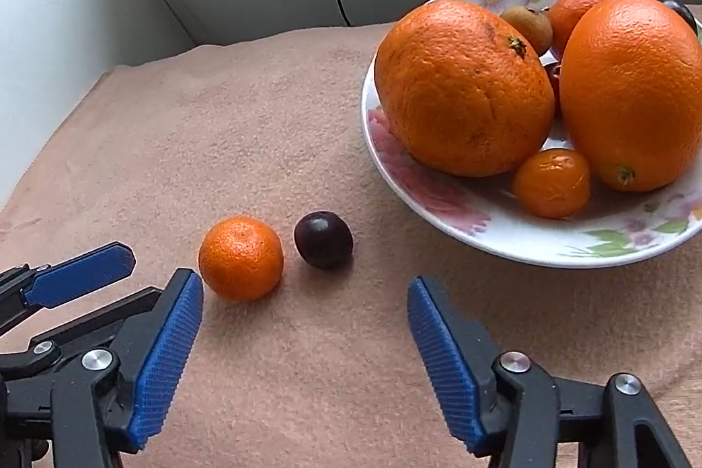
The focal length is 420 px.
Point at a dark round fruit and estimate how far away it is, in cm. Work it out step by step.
Pixel: (323, 236)
Opposite edges: (310, 213), (337, 267)
Span in pixels = sqrt((337 - 310)^2 + (267 - 213)^2) = 60 px
Physical span: about 2.5 cm
Depth = focal length * physical span / span in pixels = 420 * 2.5 / 60 = 17.5 cm
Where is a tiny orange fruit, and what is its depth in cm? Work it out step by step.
Pixel: (240, 257)
Opposite edges: (198, 258), (283, 258)
Span in pixels = 283 - 198 = 85 px
Physical span: about 3.6 cm
Depth = focal length * physical span / span in pixels = 420 * 3.6 / 85 = 17.8 cm
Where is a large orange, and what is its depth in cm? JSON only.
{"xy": [464, 90], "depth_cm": 11.9}
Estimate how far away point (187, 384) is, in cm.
16.3
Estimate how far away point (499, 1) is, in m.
0.20
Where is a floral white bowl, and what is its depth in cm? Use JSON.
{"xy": [621, 226], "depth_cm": 10.5}
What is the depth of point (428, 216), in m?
0.13
